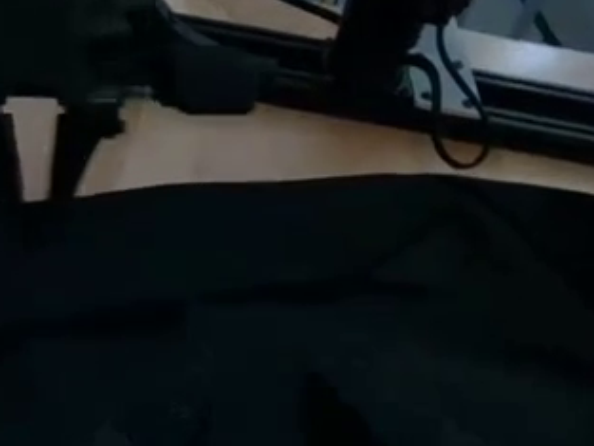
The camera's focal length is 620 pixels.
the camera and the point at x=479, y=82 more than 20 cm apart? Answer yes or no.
yes
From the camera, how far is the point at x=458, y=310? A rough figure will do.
around 35 cm
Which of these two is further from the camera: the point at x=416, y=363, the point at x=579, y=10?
the point at x=579, y=10
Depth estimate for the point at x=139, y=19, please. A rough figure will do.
around 24 cm
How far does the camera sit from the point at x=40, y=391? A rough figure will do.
around 25 cm
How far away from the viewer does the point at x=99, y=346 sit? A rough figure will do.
around 27 cm
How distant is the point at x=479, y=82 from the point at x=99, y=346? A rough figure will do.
around 36 cm
